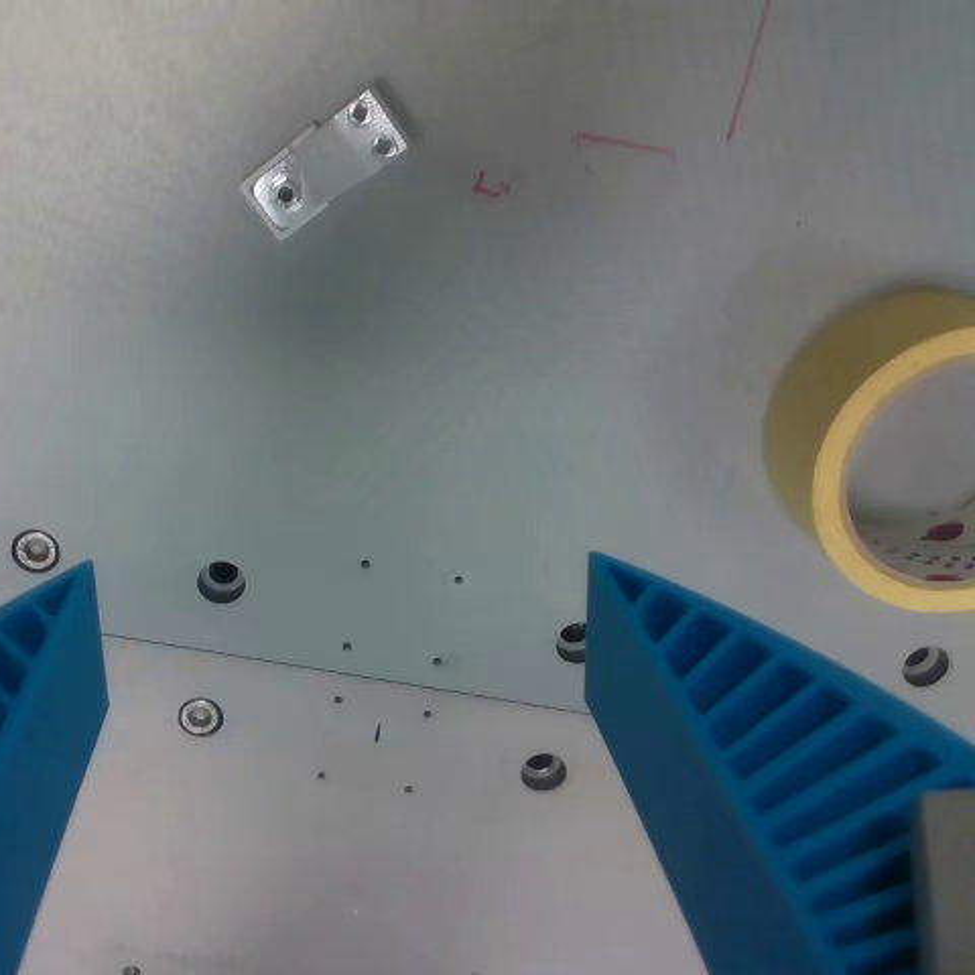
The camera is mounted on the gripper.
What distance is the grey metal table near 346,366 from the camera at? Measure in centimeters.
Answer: 43.6 centimeters
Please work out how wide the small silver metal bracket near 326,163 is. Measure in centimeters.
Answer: 2.2 centimeters
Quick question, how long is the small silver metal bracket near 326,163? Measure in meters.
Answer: 0.053 meters
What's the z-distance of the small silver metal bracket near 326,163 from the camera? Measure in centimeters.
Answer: 38.6 centimeters
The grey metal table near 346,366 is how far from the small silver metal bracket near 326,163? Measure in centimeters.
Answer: 7.6 centimeters
